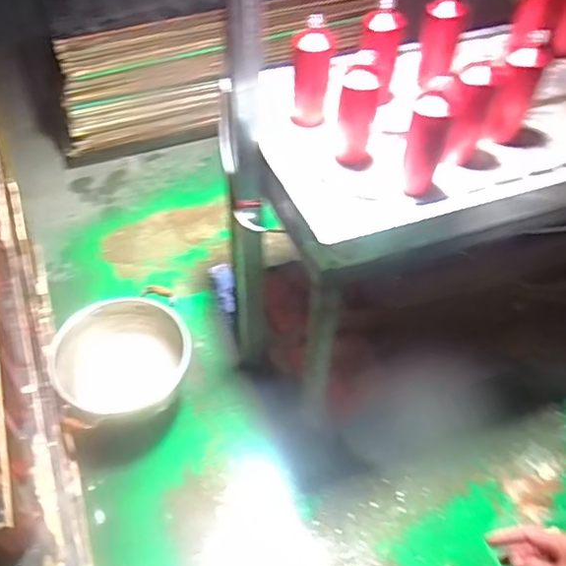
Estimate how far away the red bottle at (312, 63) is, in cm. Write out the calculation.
Edges: (314, 13), (313, 127)
Physical size ~ 21.9 cm
Size in pixels = sqrt((314 - 313)**2 + (127 - 13)**2) = 114 px
Focal length ~ 600 px
Distance = focal length * physical size / size in pixels = 600 * 21.9 / 114 = 115.3 cm
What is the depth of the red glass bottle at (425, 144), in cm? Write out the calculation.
Edges: (438, 92), (411, 197)
Physical size ~ 18.5 cm
Size in pixels = sqrt((438 - 411)**2 + (197 - 92)**2) = 108 px
Distance = focal length * physical size / size in pixels = 600 * 18.5 / 108 = 102.8 cm
